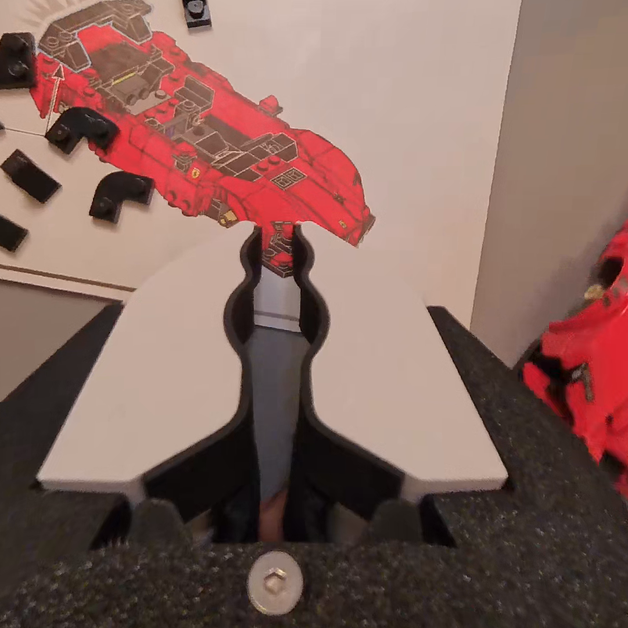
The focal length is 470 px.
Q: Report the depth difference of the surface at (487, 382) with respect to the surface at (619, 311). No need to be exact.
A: roughly -5 centimeters
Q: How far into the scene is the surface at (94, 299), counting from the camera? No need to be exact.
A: roughly 14 centimeters
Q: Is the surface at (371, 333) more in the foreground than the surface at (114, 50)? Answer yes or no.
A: yes
